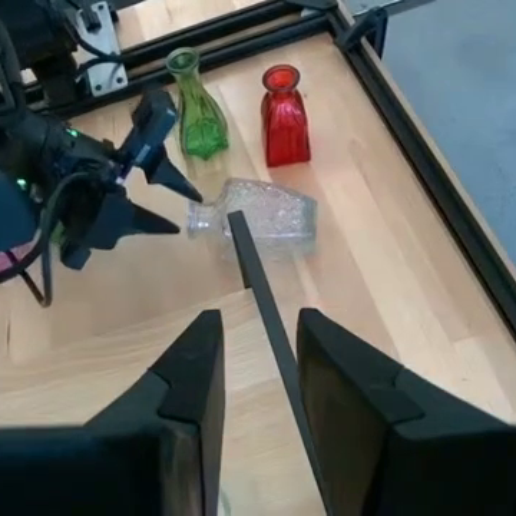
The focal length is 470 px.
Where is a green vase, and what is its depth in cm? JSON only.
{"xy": [204, 128], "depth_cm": 55.0}
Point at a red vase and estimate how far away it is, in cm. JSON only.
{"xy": [287, 148], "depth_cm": 52.3}
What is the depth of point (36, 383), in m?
0.436
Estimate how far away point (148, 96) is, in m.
0.370
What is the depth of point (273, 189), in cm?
48.3
